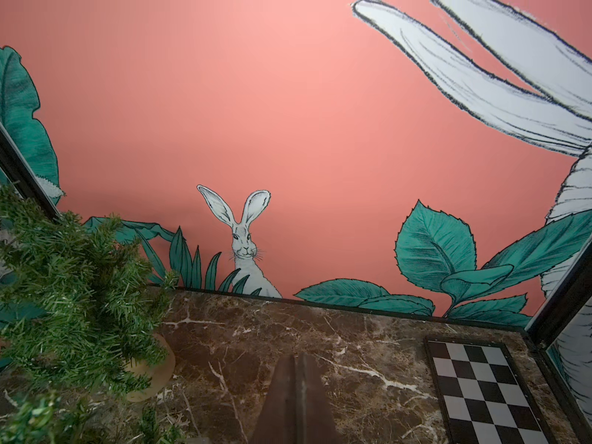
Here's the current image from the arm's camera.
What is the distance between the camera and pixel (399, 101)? 402 mm
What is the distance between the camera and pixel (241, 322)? 595 mm
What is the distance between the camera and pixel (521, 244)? 474 mm
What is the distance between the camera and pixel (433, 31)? 353 mm
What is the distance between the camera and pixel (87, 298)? 316 mm
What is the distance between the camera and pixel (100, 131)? 520 mm
